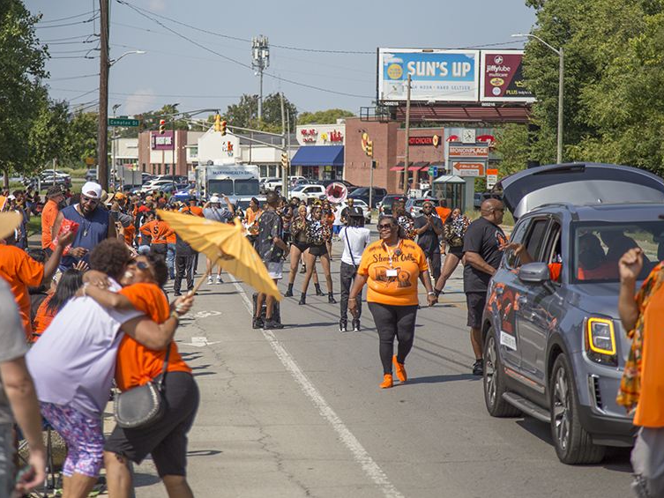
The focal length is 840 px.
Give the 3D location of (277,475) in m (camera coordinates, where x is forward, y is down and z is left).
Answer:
(6.39, 1.73, 0.42)

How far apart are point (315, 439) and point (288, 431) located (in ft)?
1.22

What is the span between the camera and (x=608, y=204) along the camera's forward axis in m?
7.31

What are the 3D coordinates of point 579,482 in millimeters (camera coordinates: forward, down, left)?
(6060, 1695, -1798)

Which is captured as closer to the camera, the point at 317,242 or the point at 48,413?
the point at 48,413

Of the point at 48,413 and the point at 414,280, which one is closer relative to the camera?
the point at 48,413

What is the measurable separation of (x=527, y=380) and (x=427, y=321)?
7.46m

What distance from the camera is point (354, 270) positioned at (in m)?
14.2

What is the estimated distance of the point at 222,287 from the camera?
20723 millimetres

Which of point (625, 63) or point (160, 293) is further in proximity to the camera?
point (625, 63)

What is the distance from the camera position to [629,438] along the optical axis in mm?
5903

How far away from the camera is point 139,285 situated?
4584 mm

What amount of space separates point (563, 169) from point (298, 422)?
5090 mm

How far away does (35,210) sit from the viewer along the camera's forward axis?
44.4 metres

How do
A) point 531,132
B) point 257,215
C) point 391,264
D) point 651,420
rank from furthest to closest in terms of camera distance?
point 531,132 → point 257,215 → point 391,264 → point 651,420

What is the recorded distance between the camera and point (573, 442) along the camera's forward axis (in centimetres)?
625

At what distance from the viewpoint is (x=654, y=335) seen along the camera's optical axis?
13.5ft

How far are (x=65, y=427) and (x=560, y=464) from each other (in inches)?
154

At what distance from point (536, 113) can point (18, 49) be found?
3219cm

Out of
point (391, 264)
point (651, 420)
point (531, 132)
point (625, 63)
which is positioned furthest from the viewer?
point (531, 132)

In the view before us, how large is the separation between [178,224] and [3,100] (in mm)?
28974

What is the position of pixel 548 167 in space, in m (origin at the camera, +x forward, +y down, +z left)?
(10.78, -1.06, -2.80)

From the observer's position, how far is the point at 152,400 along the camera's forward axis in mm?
4361
